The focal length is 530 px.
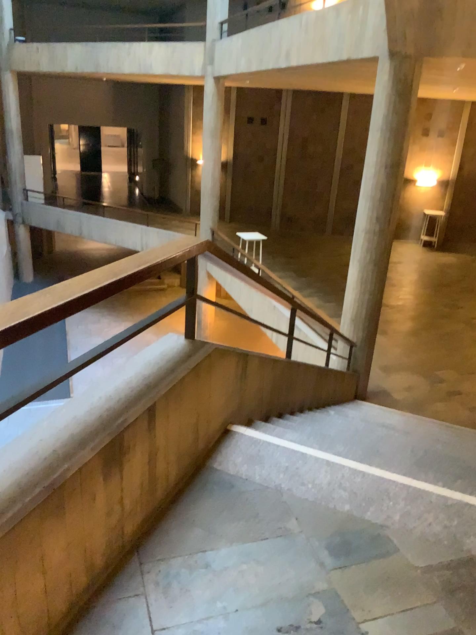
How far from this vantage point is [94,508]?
1.58 m

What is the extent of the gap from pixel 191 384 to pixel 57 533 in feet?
2.59

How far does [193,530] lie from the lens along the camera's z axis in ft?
6.27

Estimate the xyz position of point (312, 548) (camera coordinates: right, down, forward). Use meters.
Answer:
(0.27, 0.84, 1.87)

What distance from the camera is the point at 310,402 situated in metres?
3.83

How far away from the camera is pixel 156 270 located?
181 centimetres

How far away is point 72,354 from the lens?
1.58 metres

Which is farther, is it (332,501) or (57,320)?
(332,501)

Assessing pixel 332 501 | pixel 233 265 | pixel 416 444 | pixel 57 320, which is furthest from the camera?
pixel 416 444

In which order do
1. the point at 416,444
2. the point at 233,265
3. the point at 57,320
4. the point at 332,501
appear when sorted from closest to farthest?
1. the point at 57,320
2. the point at 332,501
3. the point at 233,265
4. the point at 416,444

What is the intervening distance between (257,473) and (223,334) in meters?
0.73

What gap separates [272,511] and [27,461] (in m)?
1.00

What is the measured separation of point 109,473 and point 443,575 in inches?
46.7

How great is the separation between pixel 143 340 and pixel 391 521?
4.04 ft

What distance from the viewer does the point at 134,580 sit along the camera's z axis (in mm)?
1687

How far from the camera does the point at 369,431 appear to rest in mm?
3320

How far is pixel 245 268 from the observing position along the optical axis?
2643 millimetres

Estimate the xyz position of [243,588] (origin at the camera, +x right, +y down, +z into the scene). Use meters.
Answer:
(0.02, 0.89, 1.68)

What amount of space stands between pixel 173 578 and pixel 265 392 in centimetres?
154

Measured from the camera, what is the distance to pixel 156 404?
1806mm

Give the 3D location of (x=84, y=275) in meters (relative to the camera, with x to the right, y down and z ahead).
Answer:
(-0.44, -0.10, 1.52)

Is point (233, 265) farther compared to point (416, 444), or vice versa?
point (416, 444)
